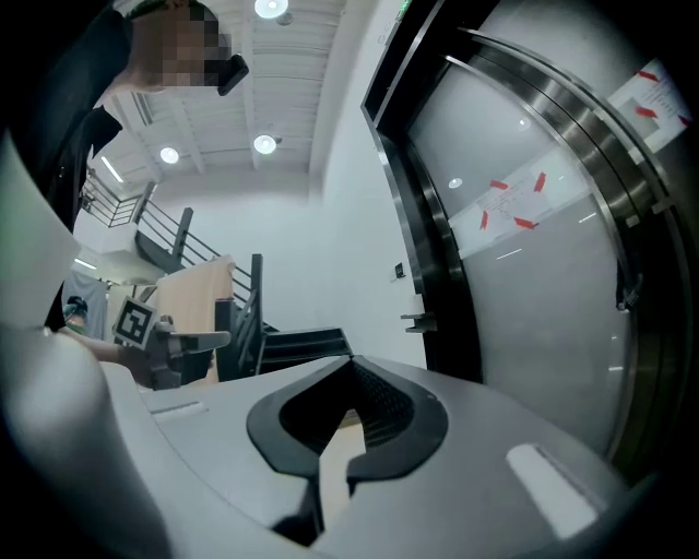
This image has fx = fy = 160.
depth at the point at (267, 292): 358.0 centimeters
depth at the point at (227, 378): 103.8 centimeters
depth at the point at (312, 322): 364.9 centimeters
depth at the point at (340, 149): 251.8 centimeters
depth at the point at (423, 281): 79.9 centimeters
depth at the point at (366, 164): 151.0 centimeters
